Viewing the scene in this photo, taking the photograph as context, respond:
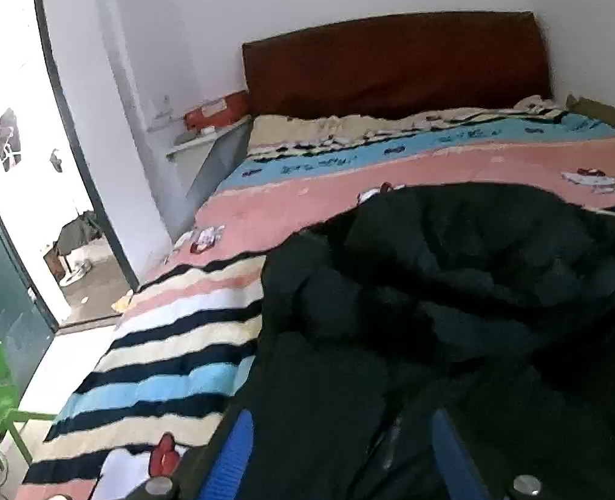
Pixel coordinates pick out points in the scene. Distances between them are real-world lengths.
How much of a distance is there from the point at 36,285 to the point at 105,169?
3.220 feet

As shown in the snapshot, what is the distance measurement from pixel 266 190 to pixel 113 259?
193.7 cm

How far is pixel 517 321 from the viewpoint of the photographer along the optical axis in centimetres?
25.7

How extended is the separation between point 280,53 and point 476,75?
91.6 cm

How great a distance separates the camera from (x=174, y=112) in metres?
1.514

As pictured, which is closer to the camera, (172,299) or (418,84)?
(172,299)

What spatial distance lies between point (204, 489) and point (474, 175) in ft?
3.066

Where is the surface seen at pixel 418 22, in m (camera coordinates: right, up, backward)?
(0.478, 1.099, -1.471)

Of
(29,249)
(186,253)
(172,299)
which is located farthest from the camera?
(29,249)

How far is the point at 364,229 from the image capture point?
397 millimetres

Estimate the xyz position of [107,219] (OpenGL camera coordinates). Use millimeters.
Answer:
(-829, 158, -1389)

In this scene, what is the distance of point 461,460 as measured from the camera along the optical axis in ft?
0.251

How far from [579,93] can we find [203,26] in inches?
72.56

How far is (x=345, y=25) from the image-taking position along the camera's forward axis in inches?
60.34

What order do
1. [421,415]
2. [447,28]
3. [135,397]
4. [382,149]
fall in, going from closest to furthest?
1. [421,415]
2. [135,397]
3. [382,149]
4. [447,28]

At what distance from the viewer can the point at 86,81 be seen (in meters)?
1.125

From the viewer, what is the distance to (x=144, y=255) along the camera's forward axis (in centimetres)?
146.6

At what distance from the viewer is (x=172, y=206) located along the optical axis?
147.4cm

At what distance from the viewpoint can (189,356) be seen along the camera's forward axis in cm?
45.6

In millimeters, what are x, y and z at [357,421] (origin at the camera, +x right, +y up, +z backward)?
(36, -128, -257)

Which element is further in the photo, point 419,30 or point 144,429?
point 419,30

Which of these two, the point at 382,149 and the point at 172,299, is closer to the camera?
the point at 172,299

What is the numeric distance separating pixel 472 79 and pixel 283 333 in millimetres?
1646
